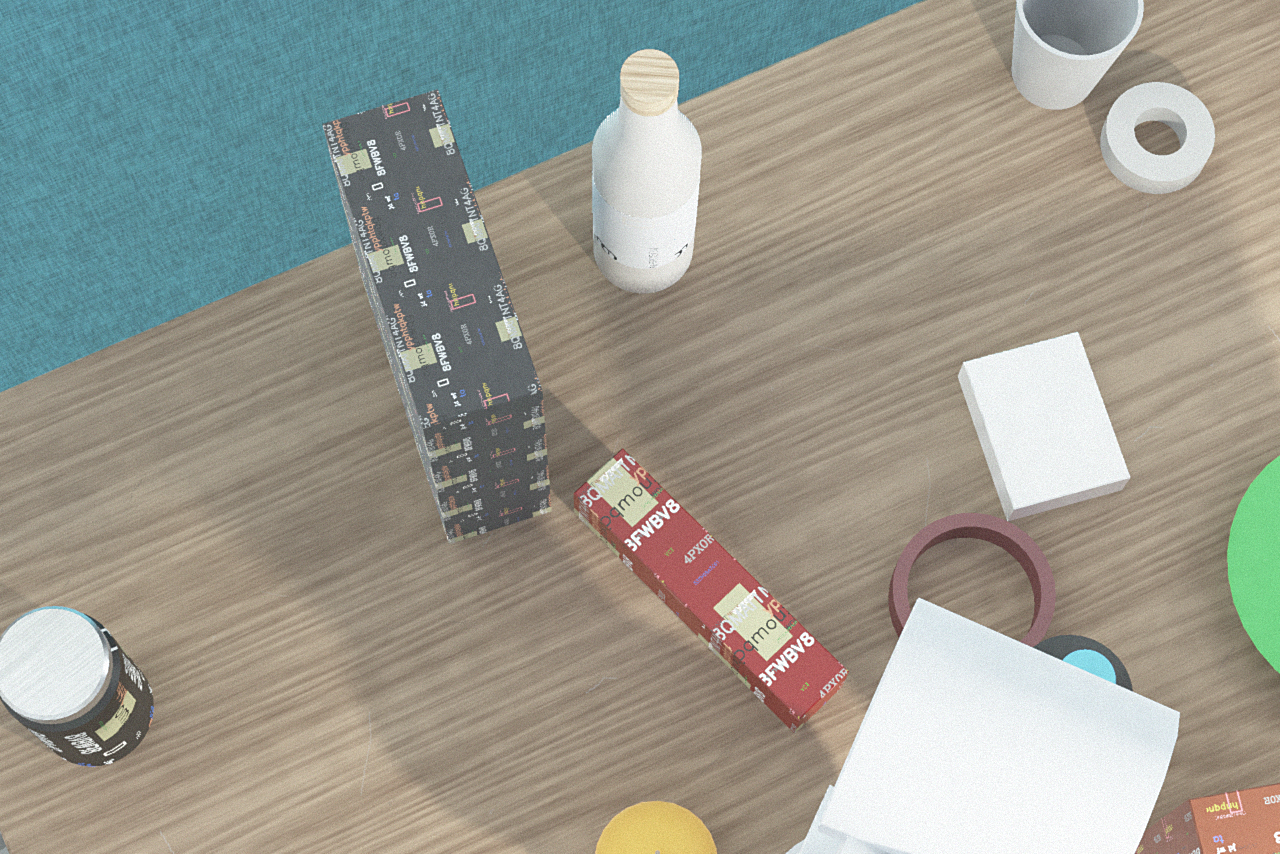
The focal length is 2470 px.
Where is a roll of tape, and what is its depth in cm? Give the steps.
Position in the image: (1166, 111)
Edge pixels: (1132, 187), (1181, 88)
Size in the image = √((1181 − 1132)² + (187 − 88)²) = 110 px
Actual size ≈ 6.9 cm
Depth = focal length × actual size / size in the image = 2470 × 6.9 / 110 = 154.9 cm
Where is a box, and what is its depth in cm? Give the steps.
Position in the image: (1043, 426)
Edge pixels: (1017, 348), (1070, 503)
Size in the image = √((1070 − 1017)² + (503 − 348)²) = 164 px
Actual size ≈ 9.6 cm
Depth = focal length × actual size / size in the image = 2470 × 9.6 / 164 = 144.6 cm
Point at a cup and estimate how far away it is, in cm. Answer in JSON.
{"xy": [1070, 34], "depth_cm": 152.3}
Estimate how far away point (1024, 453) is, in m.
1.420
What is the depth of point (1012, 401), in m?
1.430
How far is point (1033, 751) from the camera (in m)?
0.956
